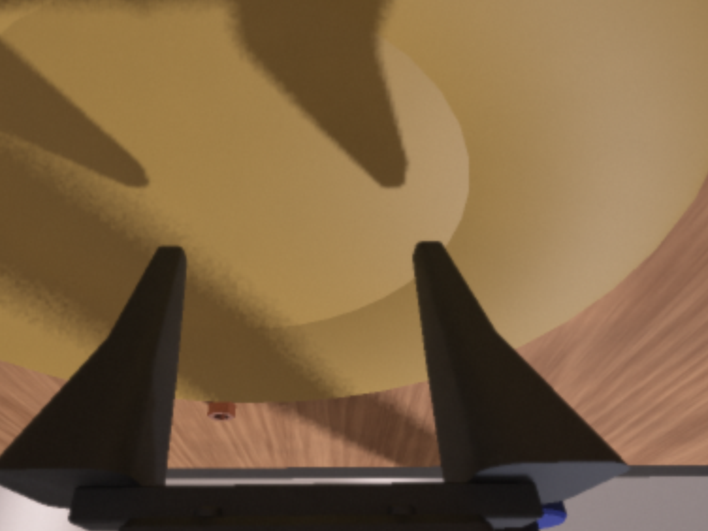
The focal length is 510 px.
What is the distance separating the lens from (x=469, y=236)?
0.158 meters

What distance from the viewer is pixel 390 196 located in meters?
0.143

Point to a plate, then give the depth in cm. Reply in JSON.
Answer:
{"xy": [208, 36], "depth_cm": 9.7}

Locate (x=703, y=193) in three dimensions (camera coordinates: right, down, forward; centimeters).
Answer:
(9.8, -2.2, 15.8)

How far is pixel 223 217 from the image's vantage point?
0.476 ft

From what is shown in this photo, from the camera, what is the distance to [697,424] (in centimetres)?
33.4

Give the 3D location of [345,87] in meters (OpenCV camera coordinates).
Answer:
(-0.002, -0.040, 0.111)

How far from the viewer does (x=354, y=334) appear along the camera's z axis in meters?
0.203

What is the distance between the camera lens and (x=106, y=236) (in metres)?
0.149

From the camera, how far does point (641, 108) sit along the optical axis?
0.112 meters

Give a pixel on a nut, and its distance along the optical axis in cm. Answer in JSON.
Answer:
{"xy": [221, 411], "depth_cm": 27.2}

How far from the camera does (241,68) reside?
4.09 inches
